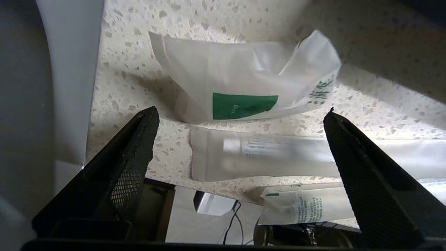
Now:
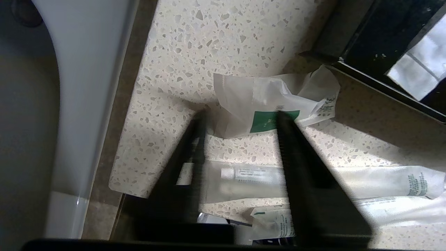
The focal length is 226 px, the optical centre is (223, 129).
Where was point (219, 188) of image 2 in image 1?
[222, 164]
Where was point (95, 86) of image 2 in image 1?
[87, 45]
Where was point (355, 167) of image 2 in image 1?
[401, 139]
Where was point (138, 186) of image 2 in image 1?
hidden
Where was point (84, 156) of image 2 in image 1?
[83, 124]
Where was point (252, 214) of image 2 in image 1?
[263, 195]
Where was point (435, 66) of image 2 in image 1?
out of view
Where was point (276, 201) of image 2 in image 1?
[293, 180]
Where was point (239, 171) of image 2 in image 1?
[247, 143]
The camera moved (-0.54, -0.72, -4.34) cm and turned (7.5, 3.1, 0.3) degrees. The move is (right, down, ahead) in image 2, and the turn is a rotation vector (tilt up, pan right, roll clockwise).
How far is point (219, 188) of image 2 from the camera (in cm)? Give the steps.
Same point in image 1: (222, 164)
Lens distortion: small
With the camera's turn undone = (222, 164) rotated by (-7.5, -3.1, -0.3) degrees = (210, 195)
Disparity in x = 210 - 219 = -9 px, too small to triangulate
Estimated depth: about 18.6 cm
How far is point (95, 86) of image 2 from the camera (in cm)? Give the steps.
Same point in image 1: (87, 45)
Lens distortion: small
With the camera's turn undone = (87, 45) rotated by (-7.5, -3.1, -0.3) degrees = (75, 76)
Disparity in x = 75 - 95 = -20 px
Pixels from centre = 75 - 223 = -148 px
Depth = (focal length * move right - pixels from centre * move ahead) / disparity = (226 * (-0.54) - (-148) * (-4.34)) / (-20) = (-122.04 - 642.32) / (-20) = -764.36 / (-20) = 38.2 cm
